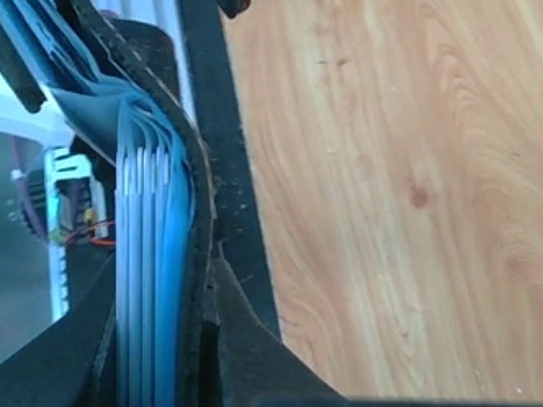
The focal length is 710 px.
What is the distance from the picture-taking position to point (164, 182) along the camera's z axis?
0.099 meters

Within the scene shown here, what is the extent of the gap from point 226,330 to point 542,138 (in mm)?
473

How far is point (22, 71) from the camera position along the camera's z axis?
0.429ft

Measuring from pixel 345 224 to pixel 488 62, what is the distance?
172 mm

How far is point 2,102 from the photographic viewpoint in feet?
1.259

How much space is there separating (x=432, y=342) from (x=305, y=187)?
5.56 inches

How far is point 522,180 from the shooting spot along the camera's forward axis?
51.3cm

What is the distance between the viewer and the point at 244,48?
587mm

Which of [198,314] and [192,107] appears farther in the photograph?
[192,107]

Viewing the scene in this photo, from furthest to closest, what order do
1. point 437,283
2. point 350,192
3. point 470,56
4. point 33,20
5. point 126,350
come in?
point 470,56 → point 350,192 → point 437,283 → point 33,20 → point 126,350

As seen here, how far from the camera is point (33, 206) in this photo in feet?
1.779

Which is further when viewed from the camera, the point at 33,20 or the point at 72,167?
the point at 72,167

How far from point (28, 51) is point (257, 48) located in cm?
47.2

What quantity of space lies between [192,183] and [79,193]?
463 millimetres

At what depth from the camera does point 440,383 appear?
1.519ft

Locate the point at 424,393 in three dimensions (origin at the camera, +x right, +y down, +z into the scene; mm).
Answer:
(95, 120, 462)

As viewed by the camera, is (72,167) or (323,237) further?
(72,167)

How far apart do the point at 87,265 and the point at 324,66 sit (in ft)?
0.803

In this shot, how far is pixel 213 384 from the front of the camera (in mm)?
85

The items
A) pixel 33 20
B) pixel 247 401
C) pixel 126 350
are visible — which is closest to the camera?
pixel 247 401

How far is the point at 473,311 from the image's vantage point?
1.571 ft

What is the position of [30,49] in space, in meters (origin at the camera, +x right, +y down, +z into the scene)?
(-0.045, -0.028, 0.125)

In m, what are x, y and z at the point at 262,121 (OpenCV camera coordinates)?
(-0.009, -0.065, 0.556)
